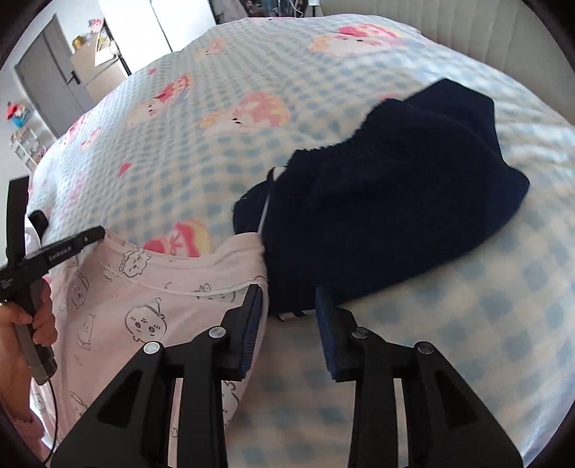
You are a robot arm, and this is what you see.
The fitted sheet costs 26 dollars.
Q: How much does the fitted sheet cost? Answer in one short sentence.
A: The fitted sheet costs 26 dollars.
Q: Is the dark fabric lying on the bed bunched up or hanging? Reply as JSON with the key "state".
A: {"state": "bunched up"}
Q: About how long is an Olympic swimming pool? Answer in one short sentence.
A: An Olympic swimming pool is 50 metres long.
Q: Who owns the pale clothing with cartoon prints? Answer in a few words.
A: Can't tell from the photo
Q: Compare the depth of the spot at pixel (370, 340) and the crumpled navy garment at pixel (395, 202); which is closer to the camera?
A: the spot at pixel (370, 340)
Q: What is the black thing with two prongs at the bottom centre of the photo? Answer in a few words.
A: Gripper fingers
